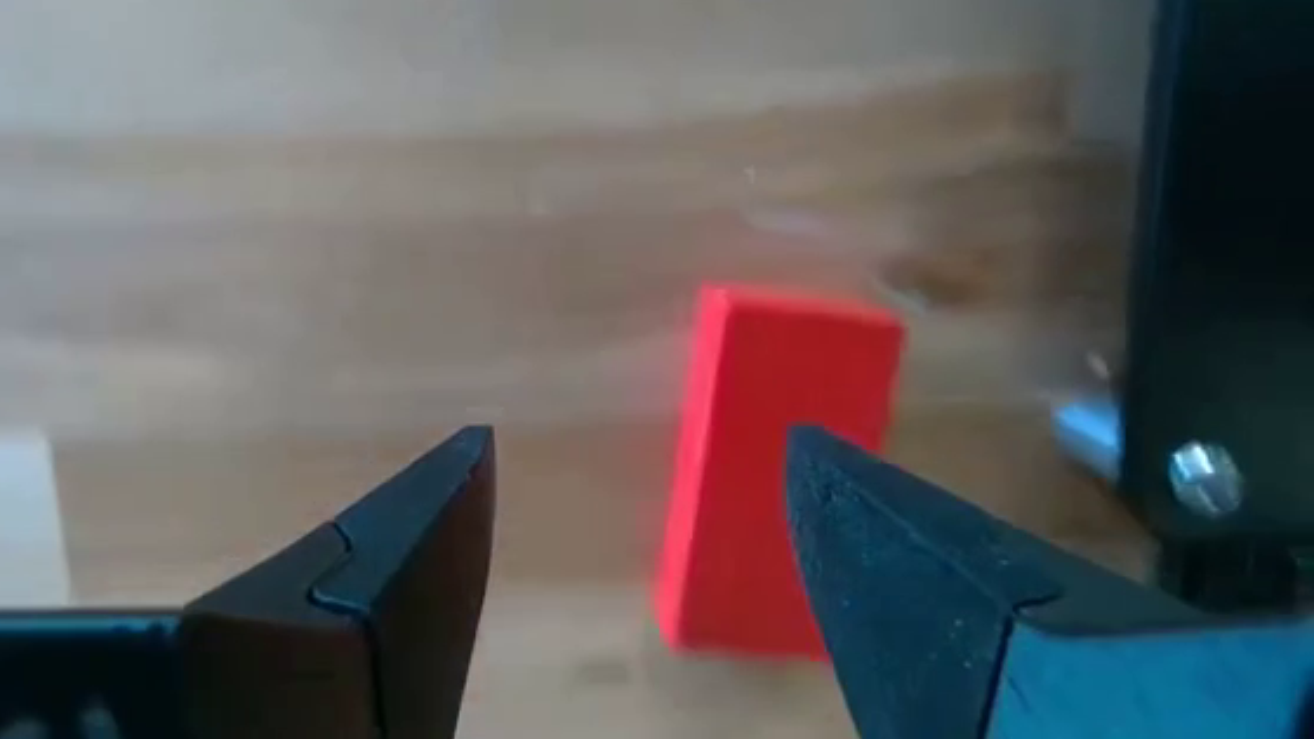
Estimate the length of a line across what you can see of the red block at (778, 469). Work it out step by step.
Real size ≈ 6.2 cm
Opposite edges: (751, 652), (804, 298)
Apparent size = sqrt((804 - 751)^2 + (652 - 298)^2) = 358 px
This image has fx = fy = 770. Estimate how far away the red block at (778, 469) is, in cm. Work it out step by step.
Depth = focal length * real size / apparent size = 770 * 6.2 / 358 = 13.3 cm
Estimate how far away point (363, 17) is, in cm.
12.9
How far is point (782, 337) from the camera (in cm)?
12.5
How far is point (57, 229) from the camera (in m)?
0.13
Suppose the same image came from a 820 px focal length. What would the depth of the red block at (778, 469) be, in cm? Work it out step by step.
Depth = focal length * real size / apparent size = 820 * 6.2 / 358 = 14.2 cm
